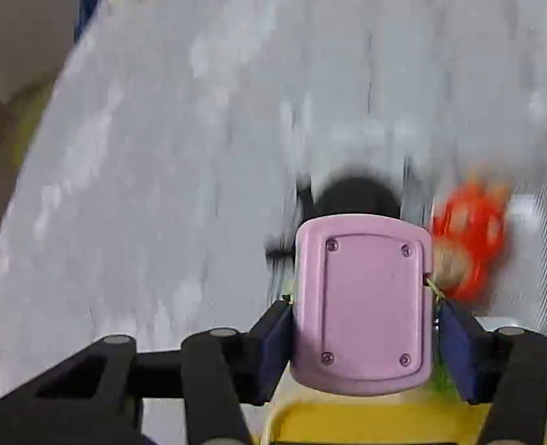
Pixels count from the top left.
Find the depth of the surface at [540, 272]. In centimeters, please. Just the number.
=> 27.3
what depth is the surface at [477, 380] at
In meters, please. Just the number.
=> 0.094
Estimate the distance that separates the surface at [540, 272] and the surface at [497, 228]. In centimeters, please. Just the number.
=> 4.9
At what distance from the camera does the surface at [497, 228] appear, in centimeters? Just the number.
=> 26.1
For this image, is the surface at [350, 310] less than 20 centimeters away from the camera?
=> yes
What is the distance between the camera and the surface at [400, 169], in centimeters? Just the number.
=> 35.7
